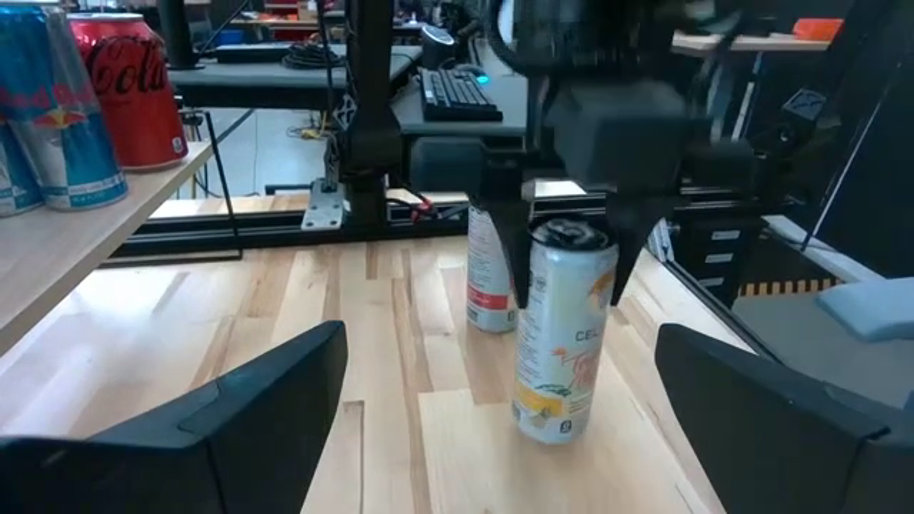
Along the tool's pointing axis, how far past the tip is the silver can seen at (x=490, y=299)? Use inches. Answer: About 12 in.
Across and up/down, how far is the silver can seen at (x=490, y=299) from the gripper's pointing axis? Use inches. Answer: Right: 1 in / down: 5 in.
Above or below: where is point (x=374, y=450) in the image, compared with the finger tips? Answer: Below.
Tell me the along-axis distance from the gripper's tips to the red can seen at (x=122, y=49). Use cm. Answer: About 30 cm.
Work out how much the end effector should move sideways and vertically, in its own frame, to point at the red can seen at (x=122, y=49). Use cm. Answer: Left: 28 cm / up: 9 cm.
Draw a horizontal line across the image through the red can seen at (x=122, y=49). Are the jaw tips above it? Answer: No.
